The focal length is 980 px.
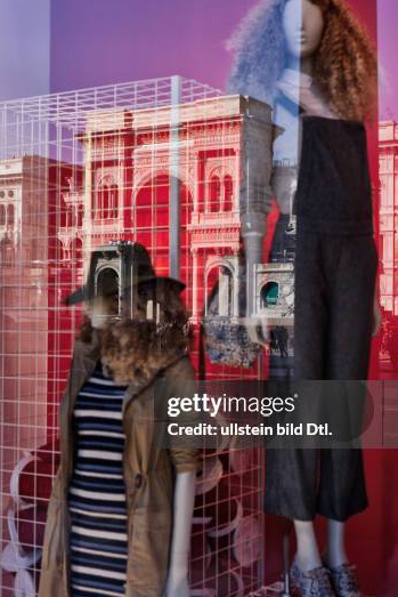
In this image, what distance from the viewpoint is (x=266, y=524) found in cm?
275

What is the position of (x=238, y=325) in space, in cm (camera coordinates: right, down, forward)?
(11, 7, 265)

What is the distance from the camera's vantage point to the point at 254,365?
2649 millimetres

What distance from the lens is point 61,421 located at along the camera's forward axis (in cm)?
302

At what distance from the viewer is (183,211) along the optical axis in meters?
2.75

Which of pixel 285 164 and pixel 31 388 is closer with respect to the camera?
pixel 285 164

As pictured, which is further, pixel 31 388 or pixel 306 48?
pixel 31 388

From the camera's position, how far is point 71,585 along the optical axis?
2924mm

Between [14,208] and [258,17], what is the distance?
101cm

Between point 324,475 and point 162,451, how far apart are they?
18.8 inches

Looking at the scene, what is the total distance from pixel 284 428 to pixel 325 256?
1.57 ft

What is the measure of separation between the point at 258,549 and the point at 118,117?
1.33 meters

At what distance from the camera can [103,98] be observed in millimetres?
2981

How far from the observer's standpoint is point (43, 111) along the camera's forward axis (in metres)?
3.10

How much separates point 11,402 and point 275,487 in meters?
1.00

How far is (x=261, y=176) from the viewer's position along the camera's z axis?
266 cm

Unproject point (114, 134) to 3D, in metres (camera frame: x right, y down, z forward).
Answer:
(-0.25, -0.49, 2.93)

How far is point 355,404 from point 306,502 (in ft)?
1.03

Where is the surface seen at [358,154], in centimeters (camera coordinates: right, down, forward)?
(42, -38, 255)

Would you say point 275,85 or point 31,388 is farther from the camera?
point 31,388

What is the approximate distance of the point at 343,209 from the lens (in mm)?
2559
